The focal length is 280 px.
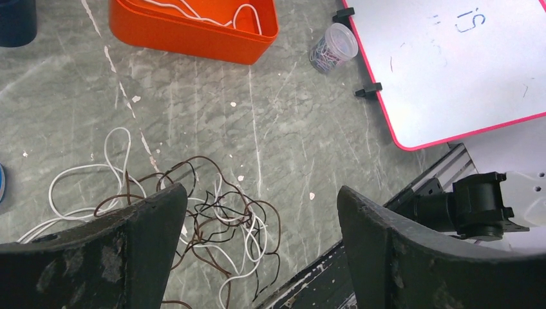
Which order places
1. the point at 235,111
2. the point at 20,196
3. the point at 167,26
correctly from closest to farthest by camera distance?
1. the point at 20,196
2. the point at 167,26
3. the point at 235,111

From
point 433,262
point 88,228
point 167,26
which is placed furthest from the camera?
point 167,26

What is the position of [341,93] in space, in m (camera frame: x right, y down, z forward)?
(0.118, -0.108, 0.473)

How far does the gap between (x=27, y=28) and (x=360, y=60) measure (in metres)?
0.483

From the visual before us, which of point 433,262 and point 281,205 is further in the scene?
point 281,205

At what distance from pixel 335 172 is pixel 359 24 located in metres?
0.283

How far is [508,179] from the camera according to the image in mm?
360

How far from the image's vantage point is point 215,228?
0.979 feet

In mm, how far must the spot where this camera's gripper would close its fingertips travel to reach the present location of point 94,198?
184

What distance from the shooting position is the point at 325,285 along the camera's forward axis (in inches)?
13.85

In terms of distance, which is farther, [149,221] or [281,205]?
[281,205]

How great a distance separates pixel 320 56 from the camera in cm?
43.5

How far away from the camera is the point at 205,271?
281 mm

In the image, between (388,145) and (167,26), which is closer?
(167,26)

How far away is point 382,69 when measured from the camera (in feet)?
1.564

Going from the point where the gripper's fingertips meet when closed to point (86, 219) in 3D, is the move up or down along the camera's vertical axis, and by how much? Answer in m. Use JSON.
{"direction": "down", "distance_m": 0.038}

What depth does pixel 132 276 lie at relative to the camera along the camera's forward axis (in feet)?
0.302

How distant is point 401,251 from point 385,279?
0.049 ft

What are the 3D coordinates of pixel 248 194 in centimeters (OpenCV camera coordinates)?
(-2.8, 4.5, 33.0)

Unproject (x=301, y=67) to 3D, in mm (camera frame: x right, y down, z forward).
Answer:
(45, -139, 437)

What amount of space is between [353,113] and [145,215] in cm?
42.5

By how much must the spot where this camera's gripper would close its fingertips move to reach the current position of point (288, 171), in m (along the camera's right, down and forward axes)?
(0.028, 0.003, 0.220)

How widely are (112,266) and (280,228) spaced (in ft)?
0.890

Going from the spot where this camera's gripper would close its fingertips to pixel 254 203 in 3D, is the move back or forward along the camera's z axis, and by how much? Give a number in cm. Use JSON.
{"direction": "forward", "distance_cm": 18.1}

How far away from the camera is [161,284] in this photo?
0.116 metres

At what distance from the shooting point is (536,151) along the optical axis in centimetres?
56.5

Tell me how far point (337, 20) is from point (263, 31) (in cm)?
21.1
